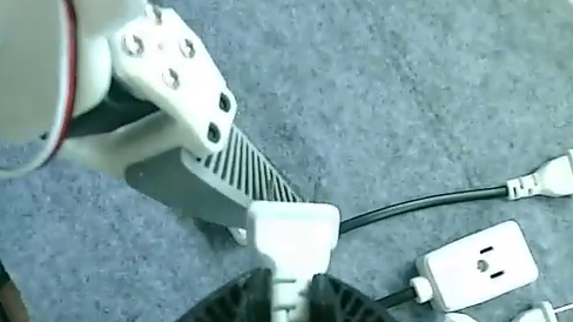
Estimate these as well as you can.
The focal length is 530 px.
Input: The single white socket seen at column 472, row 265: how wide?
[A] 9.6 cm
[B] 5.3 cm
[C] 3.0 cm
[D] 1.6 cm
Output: [C] 3.0 cm
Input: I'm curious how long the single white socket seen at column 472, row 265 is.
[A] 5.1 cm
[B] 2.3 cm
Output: [A] 5.1 cm
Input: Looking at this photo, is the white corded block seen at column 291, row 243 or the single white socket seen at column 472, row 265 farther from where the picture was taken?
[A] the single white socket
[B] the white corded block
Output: [A] the single white socket
